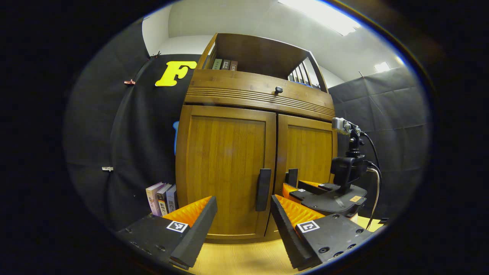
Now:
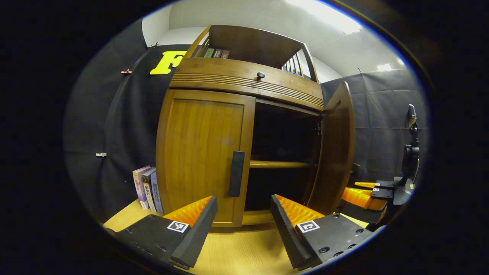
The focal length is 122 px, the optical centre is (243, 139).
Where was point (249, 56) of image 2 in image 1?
[256, 66]
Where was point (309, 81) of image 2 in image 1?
[320, 93]
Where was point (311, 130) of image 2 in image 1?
hidden
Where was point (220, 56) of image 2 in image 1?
[229, 67]
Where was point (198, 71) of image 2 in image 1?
[214, 85]
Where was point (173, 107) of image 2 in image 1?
[191, 124]
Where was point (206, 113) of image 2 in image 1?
[228, 131]
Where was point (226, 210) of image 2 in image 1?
[250, 223]
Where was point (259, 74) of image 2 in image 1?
[276, 88]
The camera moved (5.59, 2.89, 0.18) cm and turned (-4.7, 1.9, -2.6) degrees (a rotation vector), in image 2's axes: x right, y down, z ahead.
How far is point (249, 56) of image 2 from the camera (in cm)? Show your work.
Match in image 1: (256, 66)
Lens distortion: too large to triangulate
Estimated depth ~ 72.0 cm
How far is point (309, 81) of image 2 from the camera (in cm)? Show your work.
Match in image 1: (320, 93)
Lens distortion: too large to triangulate
Estimated depth ~ 40.4 cm
